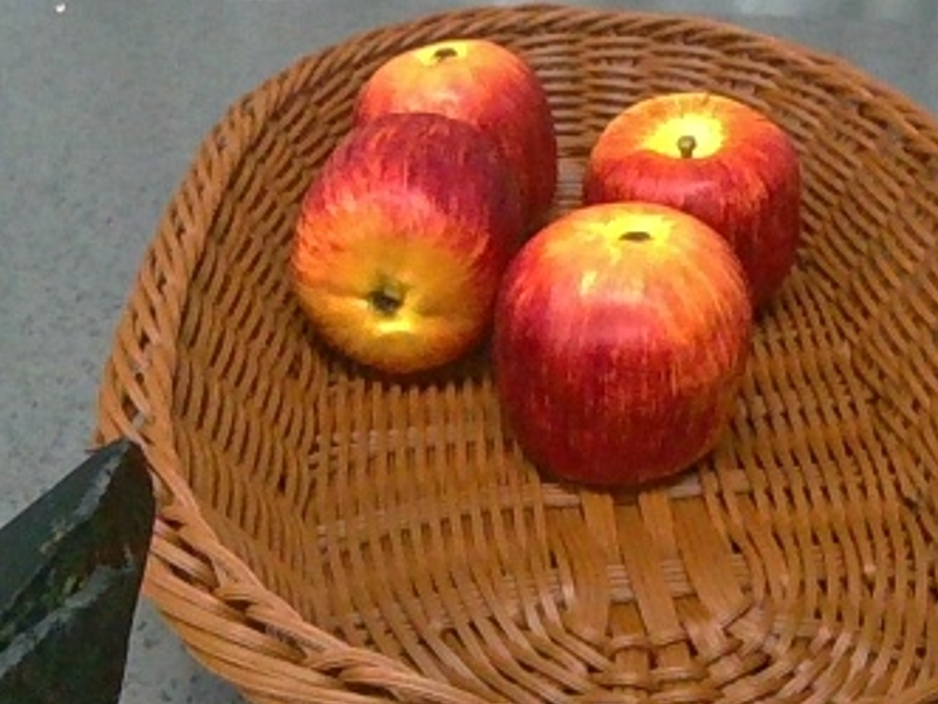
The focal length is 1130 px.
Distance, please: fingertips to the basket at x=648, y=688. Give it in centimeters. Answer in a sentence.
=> The gap between the jaw tips and the basket at x=648, y=688 is about 16.5 cm.
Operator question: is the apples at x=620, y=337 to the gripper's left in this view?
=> no
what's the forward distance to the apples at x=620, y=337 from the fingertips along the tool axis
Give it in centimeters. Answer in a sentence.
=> Looking down the gripper's axis, the fingertips are behind the apples at x=620, y=337 by 14.2 cm.
